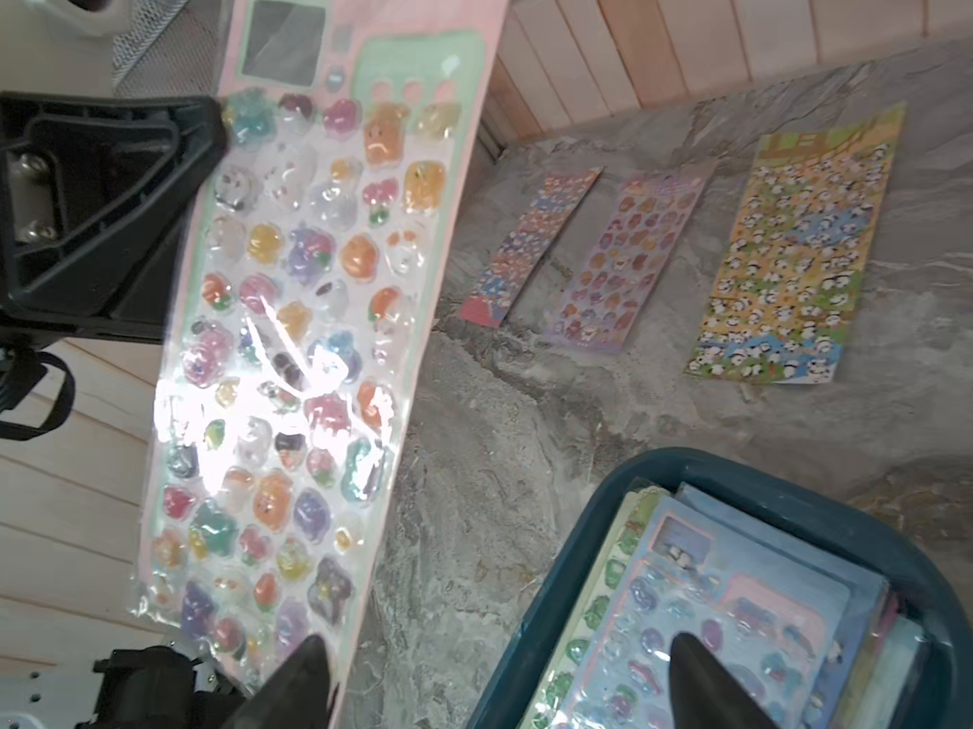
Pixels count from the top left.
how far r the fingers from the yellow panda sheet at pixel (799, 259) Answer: 0.357 meters.
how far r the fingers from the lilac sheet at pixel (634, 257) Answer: 0.418 meters.
